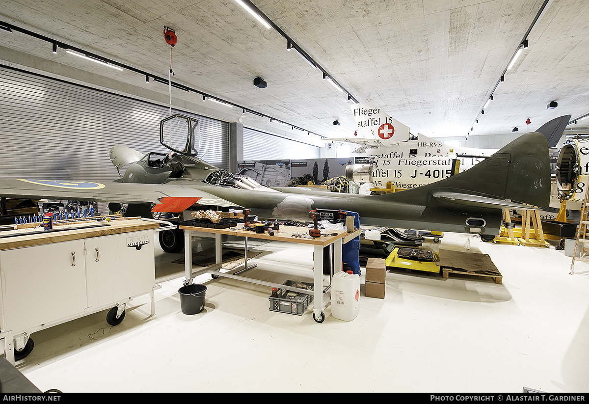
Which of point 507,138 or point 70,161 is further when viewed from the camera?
point 507,138

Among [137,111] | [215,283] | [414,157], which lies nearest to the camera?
[215,283]

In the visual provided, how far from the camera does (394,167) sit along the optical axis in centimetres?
707

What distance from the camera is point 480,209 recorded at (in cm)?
379

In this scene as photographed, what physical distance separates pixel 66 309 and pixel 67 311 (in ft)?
0.06

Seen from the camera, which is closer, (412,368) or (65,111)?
(412,368)

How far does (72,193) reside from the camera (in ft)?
11.4

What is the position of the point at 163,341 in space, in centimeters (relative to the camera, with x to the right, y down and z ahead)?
(-121, 129, 248)

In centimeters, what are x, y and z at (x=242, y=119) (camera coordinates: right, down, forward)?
(-262, -416, 1352)

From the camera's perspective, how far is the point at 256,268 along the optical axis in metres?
4.64

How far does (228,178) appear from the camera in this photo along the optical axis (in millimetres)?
5754

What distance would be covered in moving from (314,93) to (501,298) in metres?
8.45

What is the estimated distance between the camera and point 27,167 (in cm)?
702

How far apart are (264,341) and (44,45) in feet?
28.2

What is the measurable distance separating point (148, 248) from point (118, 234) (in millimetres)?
340

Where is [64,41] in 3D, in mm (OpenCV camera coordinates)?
(-5391, -3751, 6277)

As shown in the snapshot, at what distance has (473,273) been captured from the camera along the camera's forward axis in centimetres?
400

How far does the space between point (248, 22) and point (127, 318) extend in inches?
224

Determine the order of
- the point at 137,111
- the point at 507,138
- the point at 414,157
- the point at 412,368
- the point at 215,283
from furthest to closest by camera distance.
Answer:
the point at 507,138, the point at 137,111, the point at 414,157, the point at 215,283, the point at 412,368

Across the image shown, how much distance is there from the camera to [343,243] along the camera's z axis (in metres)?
3.37

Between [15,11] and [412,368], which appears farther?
[15,11]

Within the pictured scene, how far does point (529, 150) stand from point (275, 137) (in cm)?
1451

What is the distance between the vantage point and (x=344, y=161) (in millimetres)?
11242
